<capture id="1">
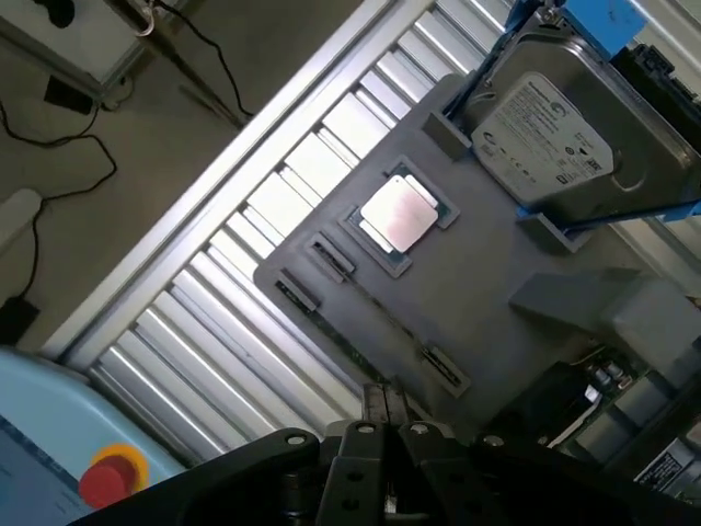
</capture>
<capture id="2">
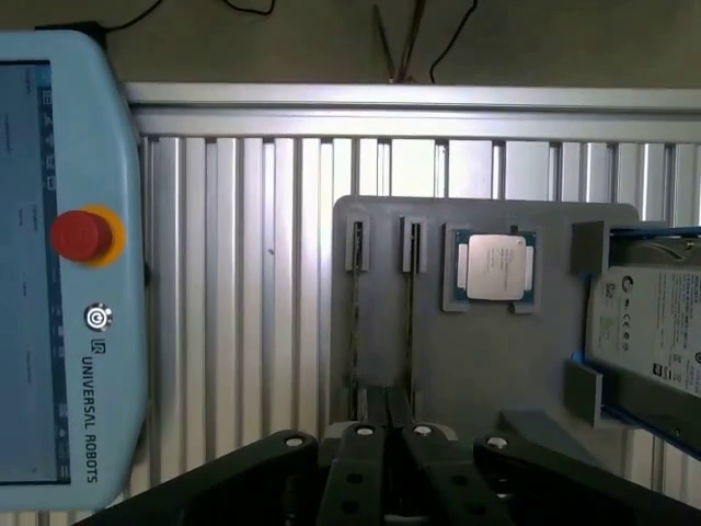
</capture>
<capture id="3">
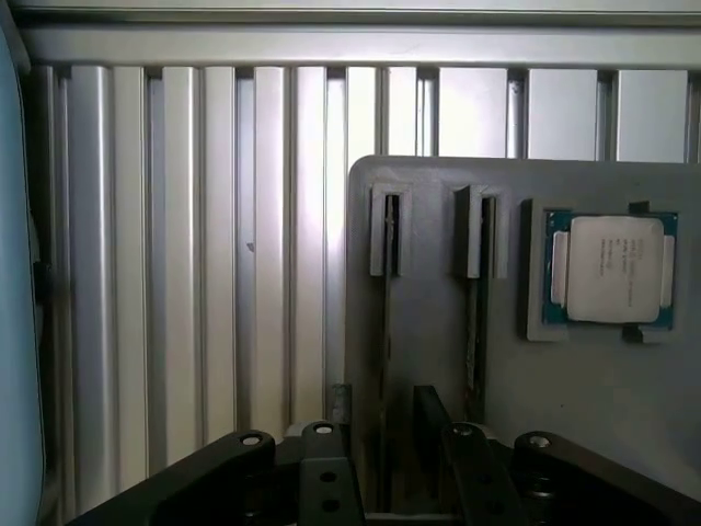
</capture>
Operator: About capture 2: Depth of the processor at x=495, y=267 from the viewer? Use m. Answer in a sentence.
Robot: The picture puts the processor at x=495, y=267 at a depth of 0.279 meters.
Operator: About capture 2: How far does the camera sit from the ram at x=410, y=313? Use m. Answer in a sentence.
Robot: Seen from the camera, the ram at x=410, y=313 lies at a depth of 0.292 meters.
